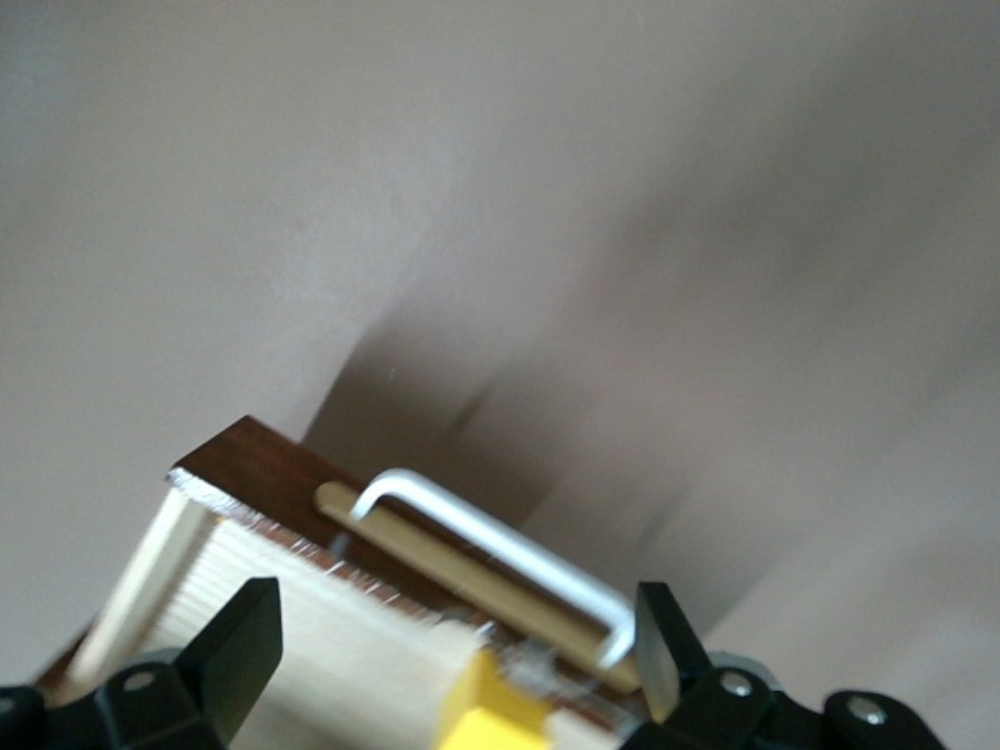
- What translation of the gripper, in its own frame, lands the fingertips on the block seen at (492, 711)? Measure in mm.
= right: 6, down: 134, forward: 139
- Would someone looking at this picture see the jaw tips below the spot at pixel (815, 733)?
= no
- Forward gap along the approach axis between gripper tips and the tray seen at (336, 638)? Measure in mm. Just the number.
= 191
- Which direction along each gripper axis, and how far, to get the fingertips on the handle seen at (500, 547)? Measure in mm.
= right: 10, down: 42, forward: 136
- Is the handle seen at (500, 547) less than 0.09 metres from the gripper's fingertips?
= no
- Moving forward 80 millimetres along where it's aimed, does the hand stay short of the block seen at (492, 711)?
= yes
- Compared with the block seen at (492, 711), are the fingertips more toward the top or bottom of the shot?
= top
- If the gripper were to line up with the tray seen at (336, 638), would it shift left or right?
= left
